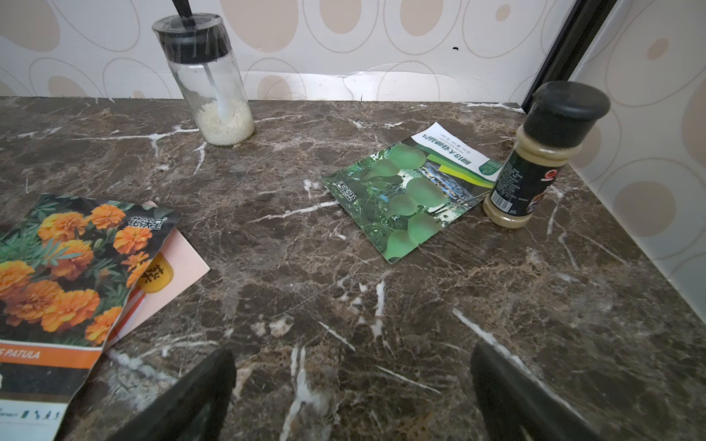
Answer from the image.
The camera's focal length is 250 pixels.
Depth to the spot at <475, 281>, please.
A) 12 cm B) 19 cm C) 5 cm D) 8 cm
B) 19 cm
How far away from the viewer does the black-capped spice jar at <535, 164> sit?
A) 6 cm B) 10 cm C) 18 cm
C) 18 cm
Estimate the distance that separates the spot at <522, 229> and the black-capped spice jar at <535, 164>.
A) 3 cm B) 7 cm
B) 7 cm
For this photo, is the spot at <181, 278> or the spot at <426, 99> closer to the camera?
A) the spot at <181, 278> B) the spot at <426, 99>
A) the spot at <181, 278>
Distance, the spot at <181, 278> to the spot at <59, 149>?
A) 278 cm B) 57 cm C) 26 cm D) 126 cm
C) 26 cm
